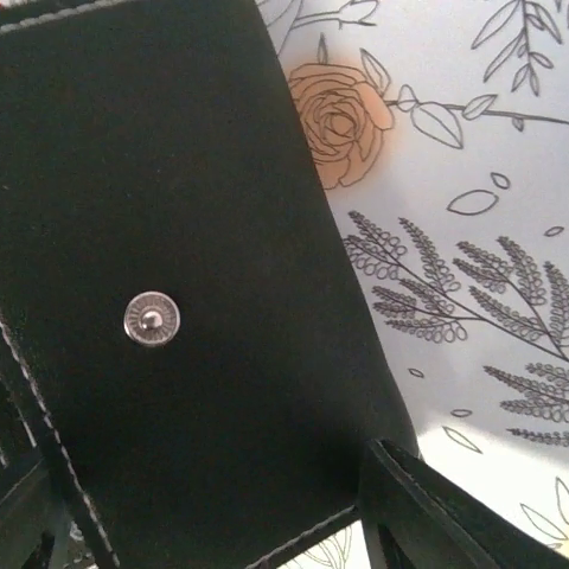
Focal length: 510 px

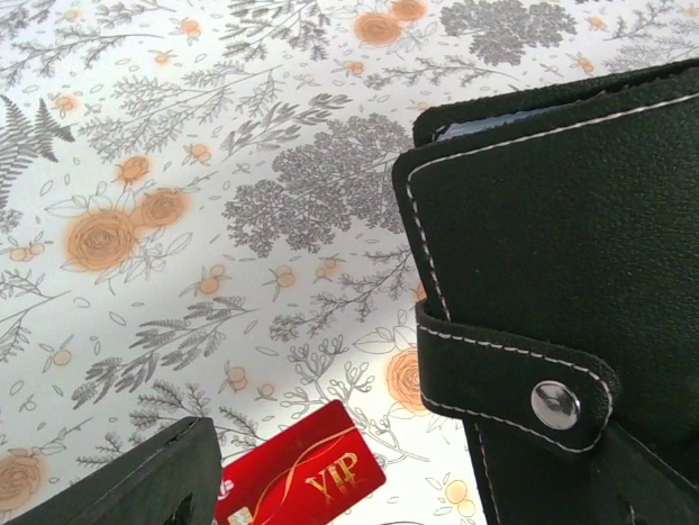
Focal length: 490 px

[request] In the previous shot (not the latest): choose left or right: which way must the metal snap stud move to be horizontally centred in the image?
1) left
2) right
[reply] 2) right
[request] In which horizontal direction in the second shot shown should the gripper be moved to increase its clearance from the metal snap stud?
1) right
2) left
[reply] 2) left
